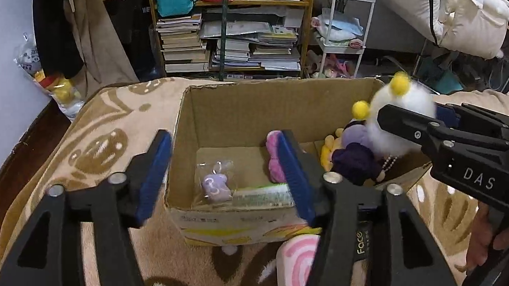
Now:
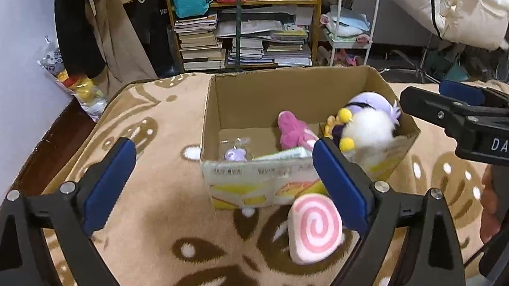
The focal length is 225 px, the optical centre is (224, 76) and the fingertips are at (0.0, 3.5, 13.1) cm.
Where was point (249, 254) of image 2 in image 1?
out of view
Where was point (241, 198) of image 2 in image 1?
[220, 239]
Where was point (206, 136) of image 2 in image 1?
[175, 163]
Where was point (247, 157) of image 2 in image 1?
[229, 185]
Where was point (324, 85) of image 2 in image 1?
[323, 99]
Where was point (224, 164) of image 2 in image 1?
[195, 212]
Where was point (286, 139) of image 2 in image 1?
[276, 165]
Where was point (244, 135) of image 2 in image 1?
[226, 156]
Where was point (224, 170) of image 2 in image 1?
[196, 218]
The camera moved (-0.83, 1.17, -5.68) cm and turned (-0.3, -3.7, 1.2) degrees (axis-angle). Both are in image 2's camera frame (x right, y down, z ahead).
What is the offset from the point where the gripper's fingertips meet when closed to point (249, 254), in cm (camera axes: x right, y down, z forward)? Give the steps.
Same point in image 1: out of view, so can't triangulate
Depth by eye ≈ 19.3 cm
Right of the camera ≈ 2.8 cm
Down from the camera ≈ 20.1 cm
Offset = (right, down, depth) − fingertips = (2.8, 20.1, 19.3) − (0.0, 3.5, 13.1) = (2.8, 16.6, 6.2) cm
Is that point where the fingertips would close? no
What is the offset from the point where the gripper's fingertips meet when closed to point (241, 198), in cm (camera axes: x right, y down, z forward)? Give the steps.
Same point in image 1: (220, 239)
Lens distortion: too large to triangulate
Depth by eye ≈ 22.1 cm
Right of the camera ≈ 1.8 cm
Down from the camera ≈ 13.5 cm
Offset = (right, down, depth) − fingertips = (1.8, 13.5, 22.1) − (0.0, 3.5, 13.1) = (1.8, 10.0, 9.0) cm
Is that point where the fingertips would close? no
